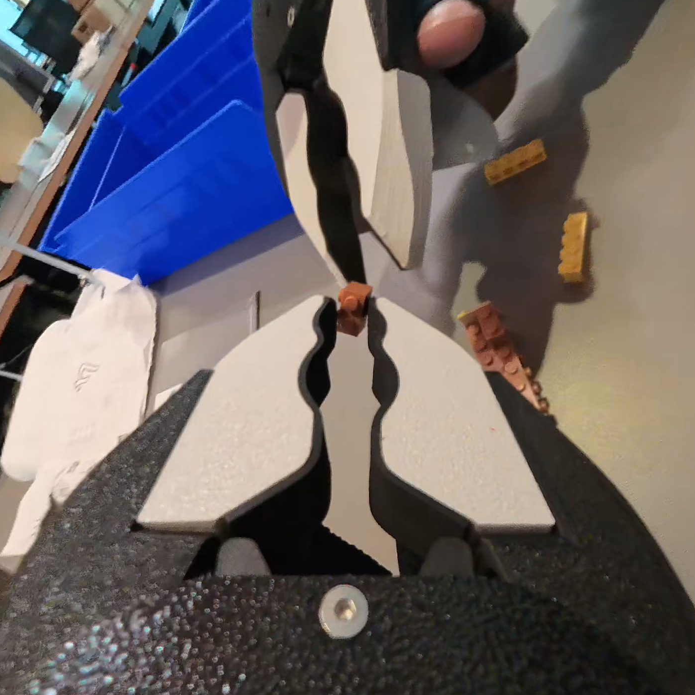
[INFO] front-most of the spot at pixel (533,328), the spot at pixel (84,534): the spot at pixel (84,534)
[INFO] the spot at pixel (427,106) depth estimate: 0.12 m
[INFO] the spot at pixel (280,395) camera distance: 0.09 m
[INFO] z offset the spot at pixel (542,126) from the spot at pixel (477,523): 0.17 m
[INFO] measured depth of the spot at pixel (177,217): 0.35 m
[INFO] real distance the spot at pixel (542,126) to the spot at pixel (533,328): 0.13 m
